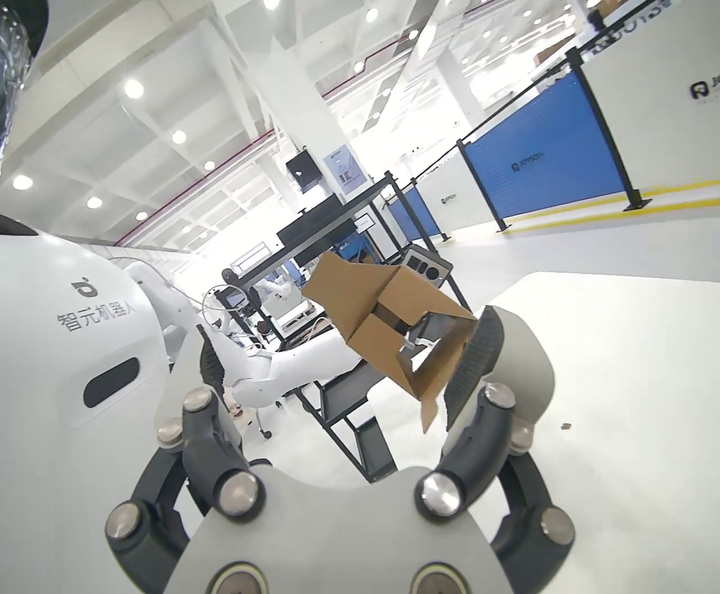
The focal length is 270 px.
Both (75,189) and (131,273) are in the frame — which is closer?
(131,273)

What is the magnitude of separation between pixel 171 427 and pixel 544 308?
697mm

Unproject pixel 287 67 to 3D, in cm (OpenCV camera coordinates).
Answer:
(-74.8, -280.2, 315.0)

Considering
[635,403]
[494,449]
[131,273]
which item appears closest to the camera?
[494,449]

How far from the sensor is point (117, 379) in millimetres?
233

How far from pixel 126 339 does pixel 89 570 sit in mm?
175

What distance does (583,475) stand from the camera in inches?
12.00

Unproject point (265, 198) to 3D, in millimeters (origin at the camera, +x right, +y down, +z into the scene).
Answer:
(-1691, -1963, 5391)

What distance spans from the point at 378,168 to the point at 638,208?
426.3 centimetres

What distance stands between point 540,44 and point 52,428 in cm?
713.4

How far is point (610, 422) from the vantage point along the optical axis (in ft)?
1.088

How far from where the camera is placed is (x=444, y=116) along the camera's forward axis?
496.2 centimetres

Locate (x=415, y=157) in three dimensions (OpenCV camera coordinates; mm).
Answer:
(1229, -2601, 4974)

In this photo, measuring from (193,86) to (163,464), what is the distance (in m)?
5.138

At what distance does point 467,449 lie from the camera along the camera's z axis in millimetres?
66

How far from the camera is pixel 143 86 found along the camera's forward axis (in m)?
3.231

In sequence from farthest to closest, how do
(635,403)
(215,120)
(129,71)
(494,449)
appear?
(215,120) → (129,71) → (635,403) → (494,449)

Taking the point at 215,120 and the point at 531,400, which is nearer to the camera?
the point at 531,400

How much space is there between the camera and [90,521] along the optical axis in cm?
19.0

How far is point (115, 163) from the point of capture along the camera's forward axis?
3.757 m

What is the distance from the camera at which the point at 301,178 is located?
11.562 ft

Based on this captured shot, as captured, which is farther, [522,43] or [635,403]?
[522,43]

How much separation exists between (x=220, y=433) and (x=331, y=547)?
42mm
